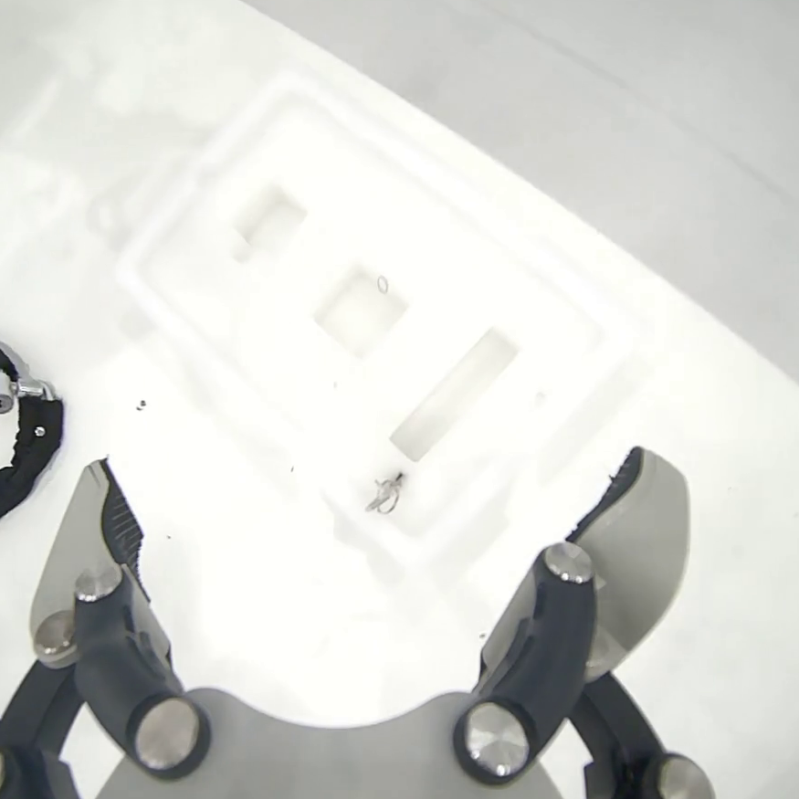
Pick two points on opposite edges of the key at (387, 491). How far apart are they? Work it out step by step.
Actual size ~ 2.8 cm
Opposite edges: (378, 512), (396, 473)
Size in the image = sqrt((396 - 378)**2 + (512 - 473)**2) = 43 px
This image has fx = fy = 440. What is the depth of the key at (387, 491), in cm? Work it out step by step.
Distance = focal length * actual size / size in the image = 440 * 2.8 / 43 = 28.7 cm
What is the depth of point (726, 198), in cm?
26.7
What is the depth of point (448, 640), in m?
0.296
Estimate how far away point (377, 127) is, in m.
0.291
